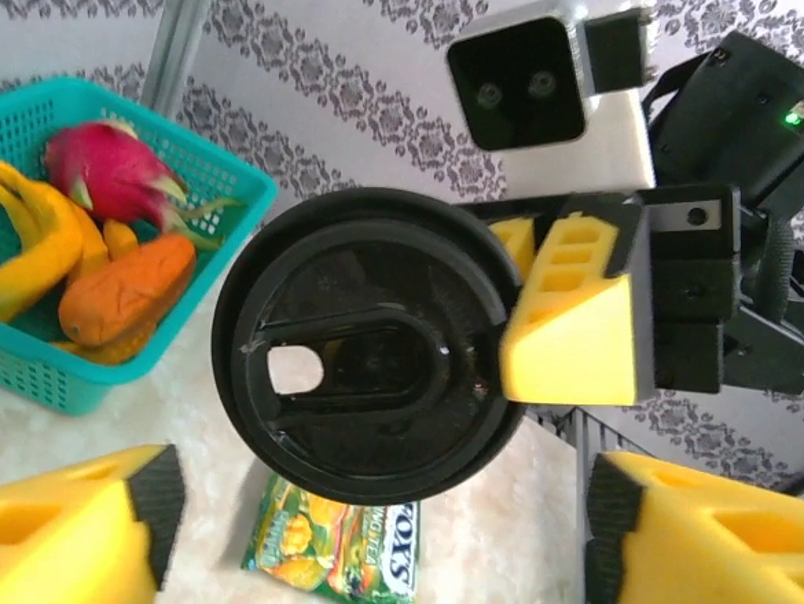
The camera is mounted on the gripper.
**Report the distance the black lid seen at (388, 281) lies ahead of the fingertips along the gripper's heading. I need it in centimeters. Reply in plain English.**
Projected onto the approach axis, the distance from the fingertips to the black lid comes to 5.2 cm.

**Forward distance along the tool axis, fingertips to the green packet? I need it in centimeters. Reply in plain English.**
To be level with the green packet, the gripper must still advance 21.3 cm.

**Gripper-to-black lid alignment offset, please. I need it in centimeters. Reply in plain English.**
For a straight-on approach to the black lid, shift the end effector 0.1 cm right and 1.2 cm up.

**Operator question: how far should I jog the arm left/right and up/down to center on the green packet? I need it in centimeters. Reply in plain English.**
In the wrist camera view, aligning the jaws with the green packet takes a move of 3.2 cm left and 30.3 cm down.

